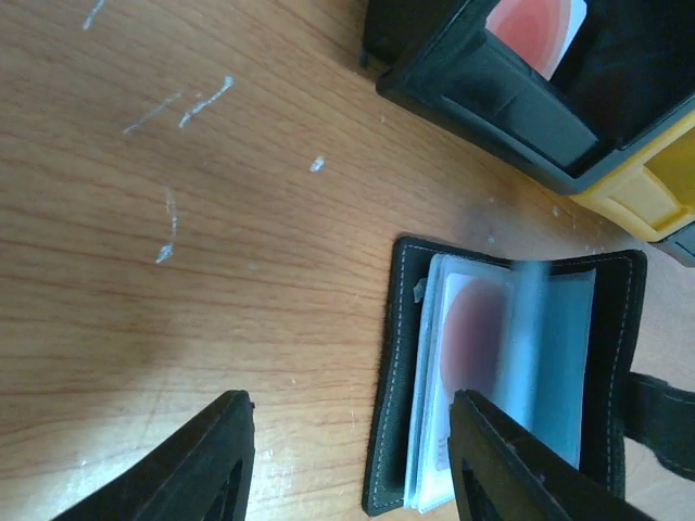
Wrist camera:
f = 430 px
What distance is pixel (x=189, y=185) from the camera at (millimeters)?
I'd estimate 109 millimeters.
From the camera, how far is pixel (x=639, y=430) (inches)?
About 5.5 inches.
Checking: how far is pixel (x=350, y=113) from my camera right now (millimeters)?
Roughly 141 millimeters.
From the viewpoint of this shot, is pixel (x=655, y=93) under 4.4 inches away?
Nope.
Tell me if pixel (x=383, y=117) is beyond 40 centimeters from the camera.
Nope.
